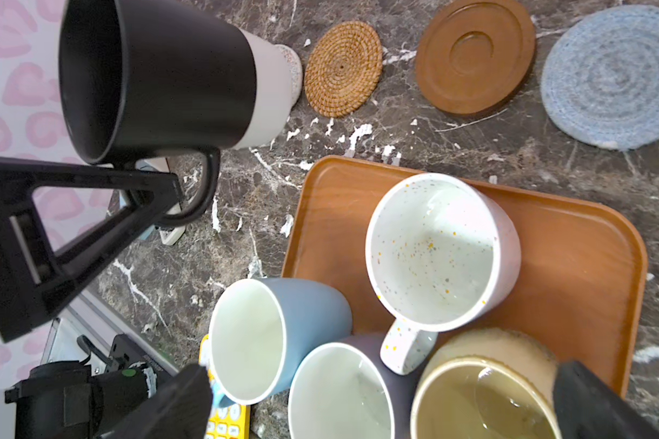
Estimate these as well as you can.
Prompt: If your eyes travel down the frame, which of the speckled white mug at (436, 249) or the black mug at (155, 70) is the final one they meet?
Response: the speckled white mug

Prompt: Scanning the image column by column from right to left, which do you reach first, the black mug at (155, 70) or the speckled white mug at (436, 249)?
Response: the speckled white mug

Prompt: Which way would a fan aimed from the black mug at (155, 70) at the speckled white mug at (436, 249) push the air, right or left as seen by the camera?
Response: right

Prompt: If the photo were read like a map with north at the top, which of the speckled white mug at (436, 249) or the black mug at (155, 70) would be further north?
Response: the black mug

Prompt: If this image were projected onto a see-through screen, is the orange-brown tray at (577, 255) on the right or left for viewers on the projector's side?
Response: right

Prompt: Sorting objects by depth in ascending order, with depth measured from the camera, which comes last, the black mug at (155, 70) or the speckled white mug at (436, 249)?
Response: the speckled white mug

